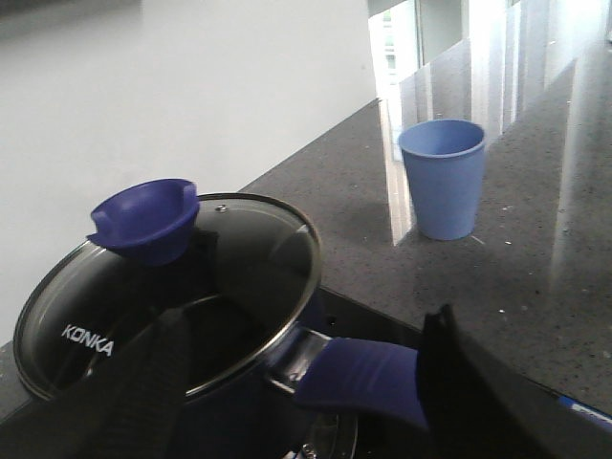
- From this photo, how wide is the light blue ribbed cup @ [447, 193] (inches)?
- 3 inches
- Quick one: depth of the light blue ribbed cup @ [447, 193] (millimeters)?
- 448 millimeters
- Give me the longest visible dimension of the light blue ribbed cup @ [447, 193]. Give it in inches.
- 5 inches
